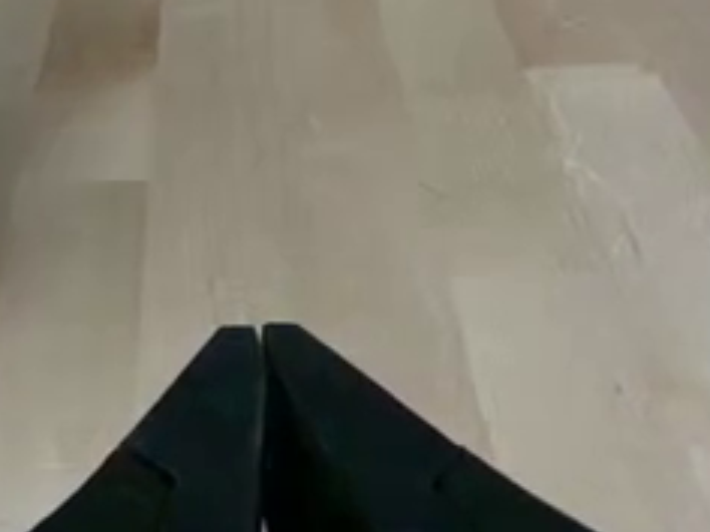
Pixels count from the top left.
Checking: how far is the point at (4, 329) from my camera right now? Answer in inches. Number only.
10.9
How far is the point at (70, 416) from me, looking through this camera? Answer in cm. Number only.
25.8
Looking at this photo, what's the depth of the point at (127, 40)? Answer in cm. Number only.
39.3
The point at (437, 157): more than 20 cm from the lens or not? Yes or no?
Yes.
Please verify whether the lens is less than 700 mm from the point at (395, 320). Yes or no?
Yes.
